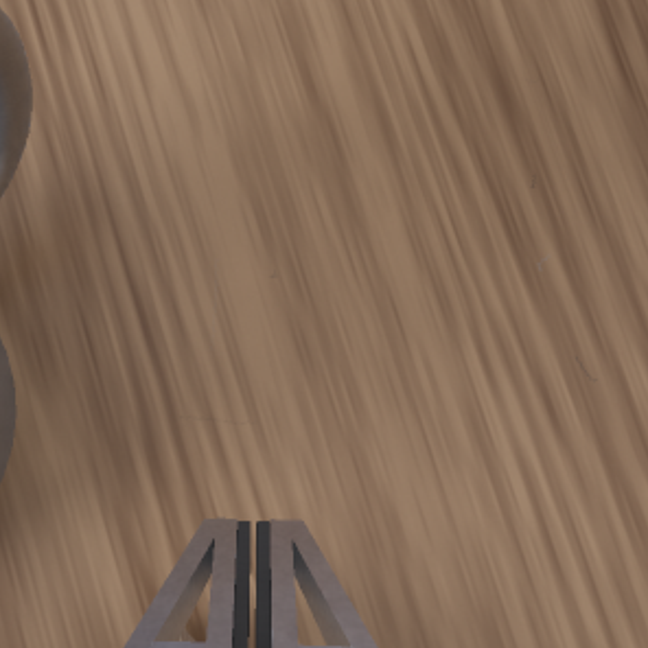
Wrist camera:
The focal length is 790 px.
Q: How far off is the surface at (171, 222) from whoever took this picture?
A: 18.3 cm
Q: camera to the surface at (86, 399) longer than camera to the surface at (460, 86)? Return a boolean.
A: False
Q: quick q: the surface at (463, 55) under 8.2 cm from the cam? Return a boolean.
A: False
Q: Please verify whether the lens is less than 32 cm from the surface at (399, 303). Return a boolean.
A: True
